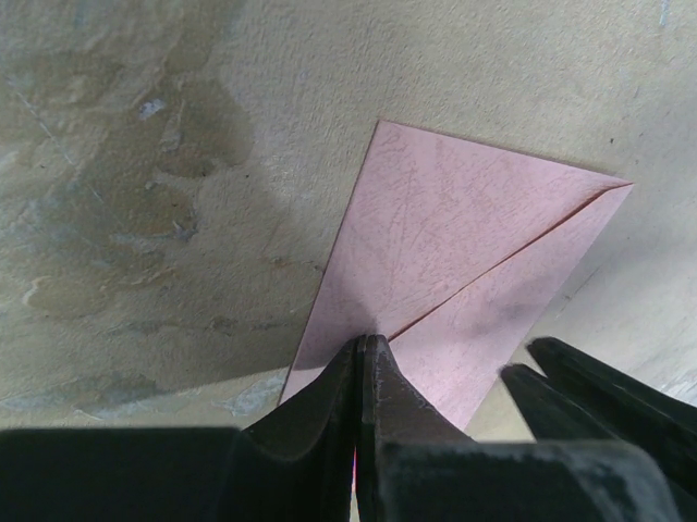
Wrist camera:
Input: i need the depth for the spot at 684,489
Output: 4.9 in
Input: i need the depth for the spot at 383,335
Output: 5.9 in
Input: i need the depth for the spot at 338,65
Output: 3.7 in
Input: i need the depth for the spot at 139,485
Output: 1.3 in
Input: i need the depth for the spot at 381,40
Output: 3.7 in
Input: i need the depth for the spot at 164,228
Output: 3.9 in
